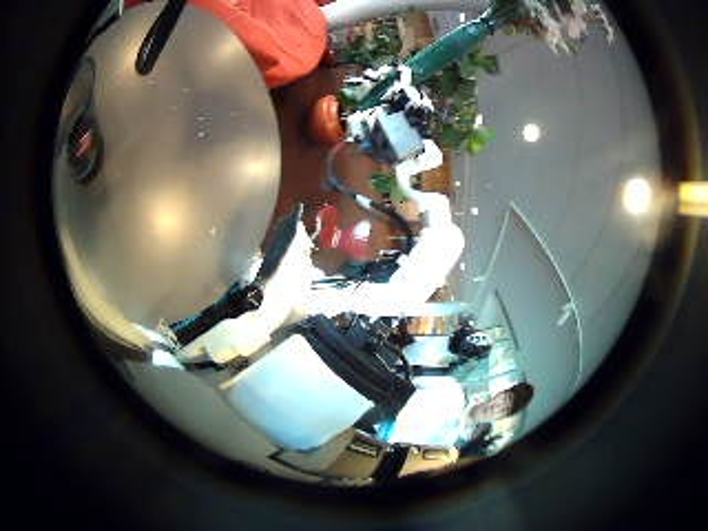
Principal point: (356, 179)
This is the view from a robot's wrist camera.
What is the true 3D distance from the point at (224, 222) to the point at (410, 149)? In feet, please.
Answer:
1.7 ft
Give me the depth of the point at (310, 175). In feet, please.
Answer:
6.9 ft
Work out how far the point at (299, 122) is from the camera's viewpoint. In feet, please.
Answer:
6.4 ft
Pick the nearer of the point at (352, 253) and the point at (410, 149).
Answer:
the point at (410, 149)
what depth is the point at (341, 240) at
In feet, please.
Answer:
5.6 ft
